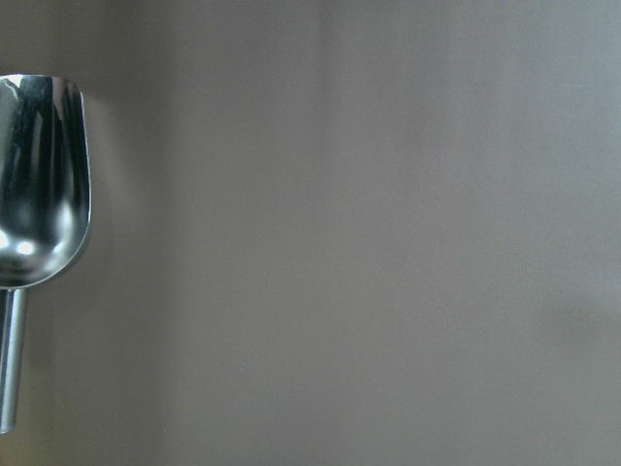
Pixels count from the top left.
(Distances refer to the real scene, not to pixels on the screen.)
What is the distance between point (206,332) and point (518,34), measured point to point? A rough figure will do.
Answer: About 33 cm
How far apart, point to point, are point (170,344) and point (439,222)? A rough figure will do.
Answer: About 23 cm
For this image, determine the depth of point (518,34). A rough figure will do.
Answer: About 34 cm
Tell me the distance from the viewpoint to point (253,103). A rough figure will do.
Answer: About 33 cm
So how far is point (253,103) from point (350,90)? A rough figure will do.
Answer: About 7 cm
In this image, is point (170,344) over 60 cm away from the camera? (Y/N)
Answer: N
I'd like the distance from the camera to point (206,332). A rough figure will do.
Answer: About 35 cm
